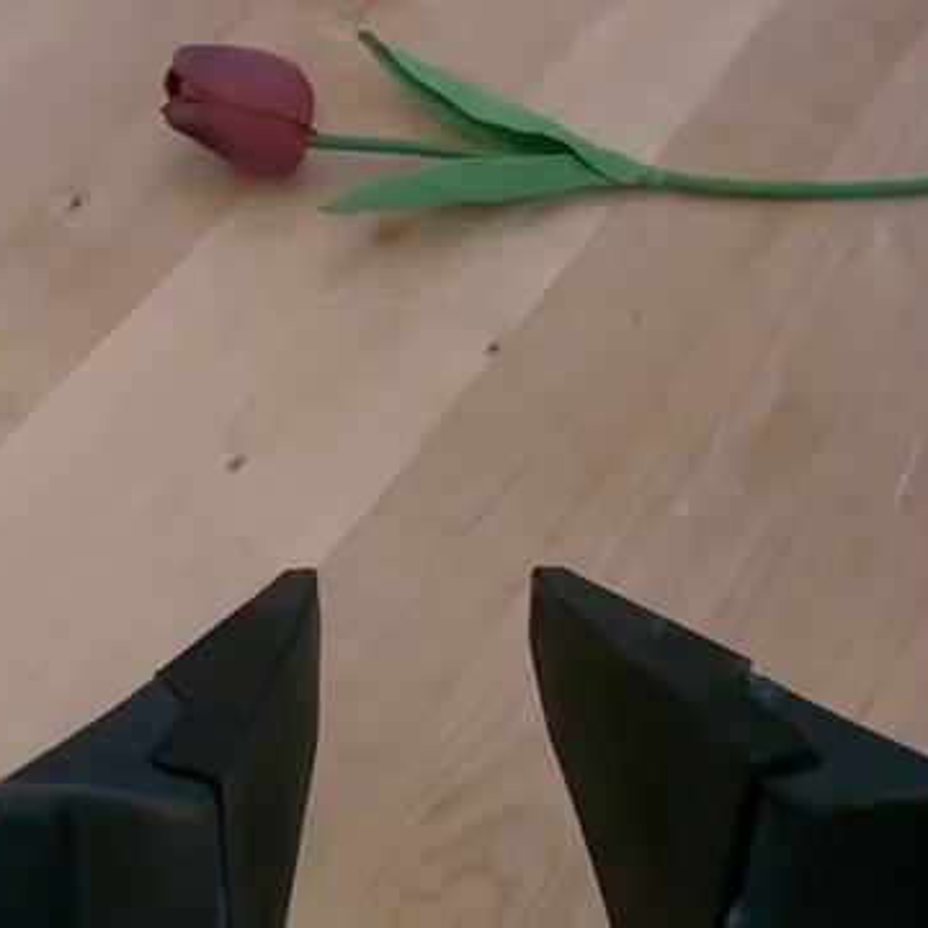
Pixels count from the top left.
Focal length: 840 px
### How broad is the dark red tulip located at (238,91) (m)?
0.044

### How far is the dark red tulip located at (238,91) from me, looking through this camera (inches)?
10.0

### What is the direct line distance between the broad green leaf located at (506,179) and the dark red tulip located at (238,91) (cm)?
8.9

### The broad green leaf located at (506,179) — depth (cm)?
26.9

